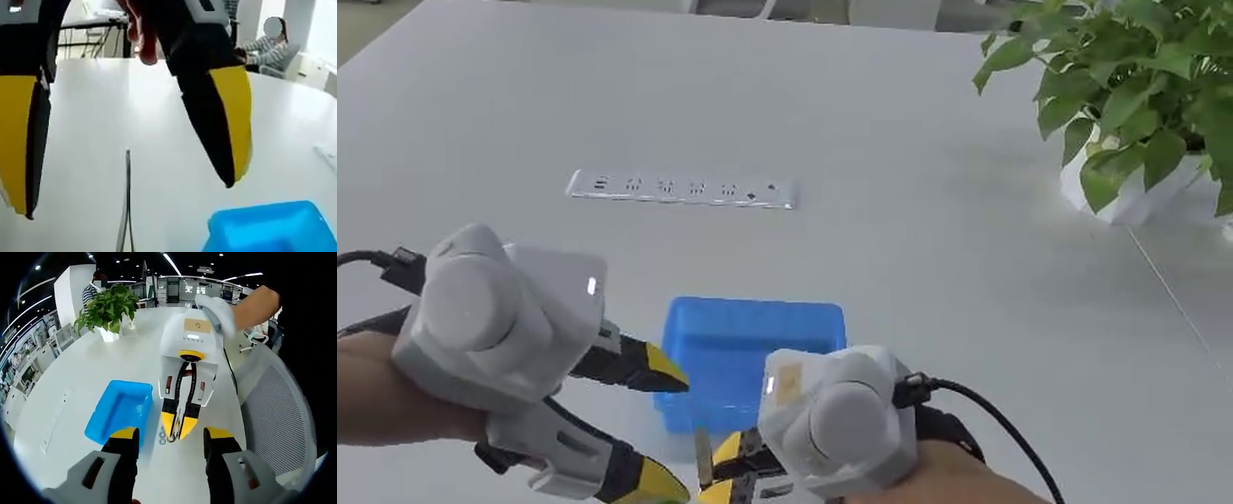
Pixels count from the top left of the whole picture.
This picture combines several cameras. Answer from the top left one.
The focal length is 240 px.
Quick one: depth of point [221, 185]?
(a) 123 millimeters (b) 270 millimeters
Answer: b
Out of point [235, 233] and point [229, 148], which one is the farther away?
(a) point [235, 233] (b) point [229, 148]
Answer: a
Let me check the distance from point [229, 148] to point [255, 11].
(a) 2589 millimeters (b) 1459 millimeters (c) 4592 millimeters (d) 823 millimeters
Answer: c
